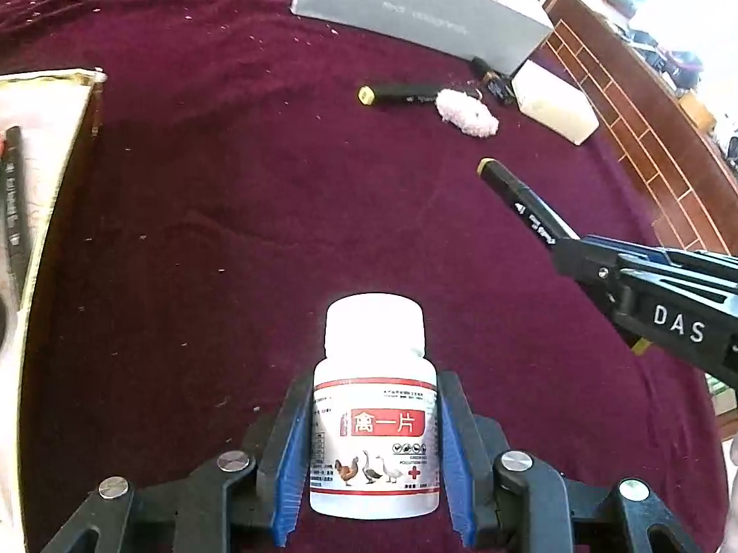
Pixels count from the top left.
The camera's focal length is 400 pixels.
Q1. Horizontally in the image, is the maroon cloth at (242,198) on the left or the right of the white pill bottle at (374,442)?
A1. left

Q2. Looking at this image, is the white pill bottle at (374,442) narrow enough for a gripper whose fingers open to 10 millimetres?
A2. no

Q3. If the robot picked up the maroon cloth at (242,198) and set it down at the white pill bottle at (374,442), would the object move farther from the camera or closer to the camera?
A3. closer

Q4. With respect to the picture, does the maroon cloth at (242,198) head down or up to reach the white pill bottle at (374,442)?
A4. down

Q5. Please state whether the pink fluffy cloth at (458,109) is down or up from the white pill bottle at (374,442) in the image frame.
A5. up

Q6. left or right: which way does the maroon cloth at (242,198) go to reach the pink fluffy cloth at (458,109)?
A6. right

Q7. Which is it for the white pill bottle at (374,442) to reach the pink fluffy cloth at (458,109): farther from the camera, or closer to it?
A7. farther

